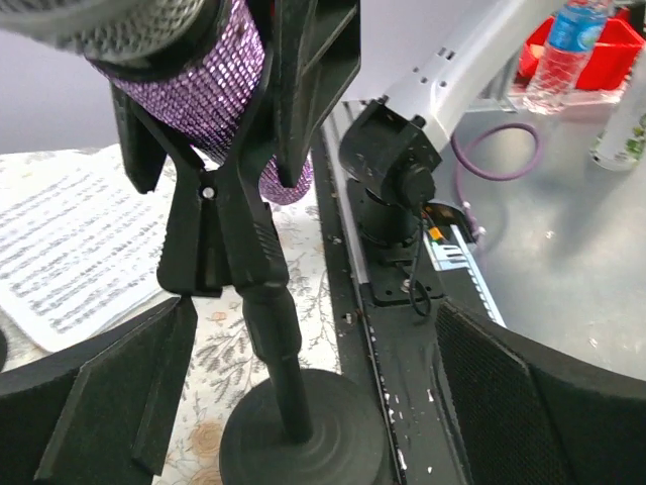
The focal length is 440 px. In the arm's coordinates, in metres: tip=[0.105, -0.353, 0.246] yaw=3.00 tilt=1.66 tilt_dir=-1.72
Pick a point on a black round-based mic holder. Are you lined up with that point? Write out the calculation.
Black round-based mic holder: pixel (339, 459)
Going straight down, the gripper lands at: (321, 463)
Error right in the image ~ 0.011 m
Error up in the image ~ 0.004 m
Image right, in the arm's axes = (cos(yaw), sin(yaw)) = (cos(3.00), sin(3.00)) = (-0.990, 0.141)
Image up, in the arm's axes = (-sin(yaw), cos(yaw)) = (-0.141, -0.990)
Move = error right * image right + error up * image up = 0.011 * (-0.990, 0.141) + 0.004 * (-0.141, -0.990) = (-0.011, -0.002) m
Goal = tip + move = (0.105, -0.353) + (-0.011, -0.002) = (0.094, -0.355) m
Length of the move = sqrt((-0.011)**2 + (-0.002)**2) = 0.011 m
Lined up (within 0.02 m)? 0.011 < 0.02, so yes
